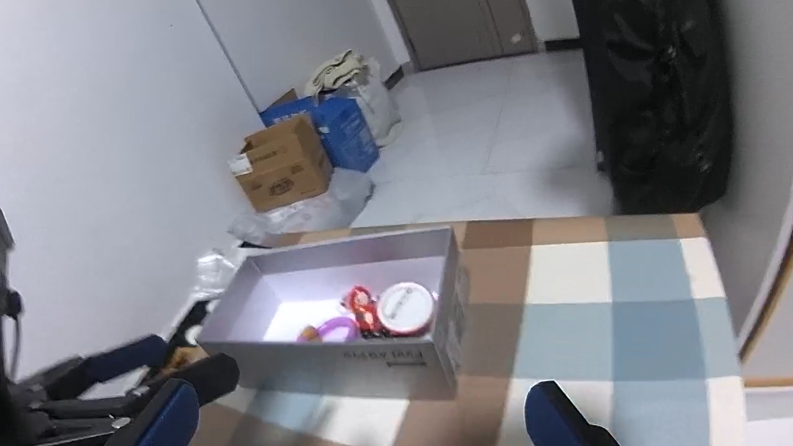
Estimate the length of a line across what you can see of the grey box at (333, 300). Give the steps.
Actual span: about 11.4 cm
Endpoints: (329, 394), (336, 240)
Apparent span = sqrt((336 - 329)^2 + (394 - 240)^2) = 154 px
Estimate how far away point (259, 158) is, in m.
1.15
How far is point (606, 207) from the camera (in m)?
0.87
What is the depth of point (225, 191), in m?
1.25
